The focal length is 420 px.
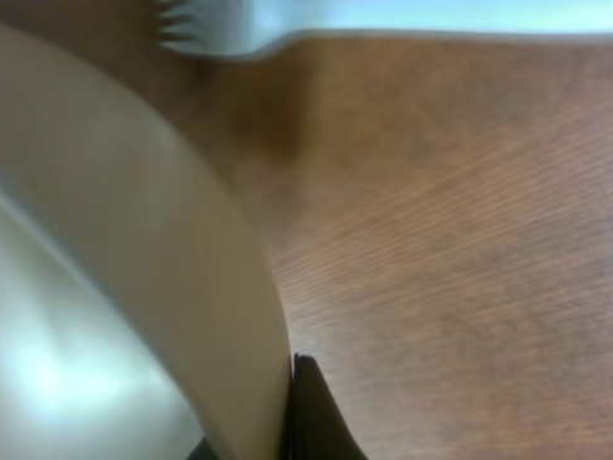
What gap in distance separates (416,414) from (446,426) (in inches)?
0.49

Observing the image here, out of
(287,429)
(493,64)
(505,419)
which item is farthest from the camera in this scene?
(505,419)

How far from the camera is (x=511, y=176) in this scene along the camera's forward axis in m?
0.137

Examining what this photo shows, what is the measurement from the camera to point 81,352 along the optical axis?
12.9cm

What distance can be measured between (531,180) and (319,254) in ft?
0.262

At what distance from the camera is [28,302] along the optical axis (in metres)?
0.127

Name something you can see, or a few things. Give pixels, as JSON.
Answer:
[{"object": "white fork", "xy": [400, 15]}]

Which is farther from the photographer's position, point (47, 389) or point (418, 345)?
point (418, 345)

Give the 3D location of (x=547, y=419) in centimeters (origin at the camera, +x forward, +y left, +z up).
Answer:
(16.5, -9.1, -7.2)

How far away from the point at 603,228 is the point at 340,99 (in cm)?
9.1

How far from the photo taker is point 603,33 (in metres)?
0.116

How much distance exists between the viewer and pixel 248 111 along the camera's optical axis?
162 millimetres

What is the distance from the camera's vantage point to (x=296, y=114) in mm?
155

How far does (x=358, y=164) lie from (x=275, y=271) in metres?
0.063

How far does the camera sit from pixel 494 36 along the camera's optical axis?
0.408 ft

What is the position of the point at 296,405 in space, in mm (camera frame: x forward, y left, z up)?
(71, 2, -30)

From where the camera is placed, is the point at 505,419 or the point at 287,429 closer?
the point at 287,429

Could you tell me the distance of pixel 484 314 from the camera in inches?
6.23
